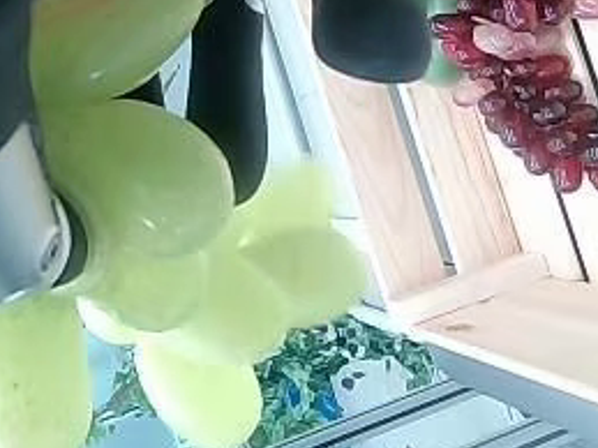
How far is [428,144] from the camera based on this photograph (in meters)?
0.655

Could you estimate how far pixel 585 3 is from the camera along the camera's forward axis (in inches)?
19.77

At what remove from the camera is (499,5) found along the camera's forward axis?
0.526 metres

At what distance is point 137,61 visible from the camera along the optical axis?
113 mm

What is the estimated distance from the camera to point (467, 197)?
2.206 ft

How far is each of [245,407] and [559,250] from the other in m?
0.536

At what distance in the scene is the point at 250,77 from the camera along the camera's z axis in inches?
5.81

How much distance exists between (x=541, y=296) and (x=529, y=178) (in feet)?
0.310

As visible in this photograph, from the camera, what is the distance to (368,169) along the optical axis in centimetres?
65.2

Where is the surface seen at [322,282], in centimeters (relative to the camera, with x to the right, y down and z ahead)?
(0.4, 1.1, 14.9)

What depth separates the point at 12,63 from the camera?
65 millimetres

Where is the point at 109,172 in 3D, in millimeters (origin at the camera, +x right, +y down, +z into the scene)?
(-28, -8, 108)

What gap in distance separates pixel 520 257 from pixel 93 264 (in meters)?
0.599

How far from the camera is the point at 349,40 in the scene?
13.8 cm

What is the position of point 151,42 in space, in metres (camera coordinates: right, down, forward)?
(-0.023, -0.029, 0.112)
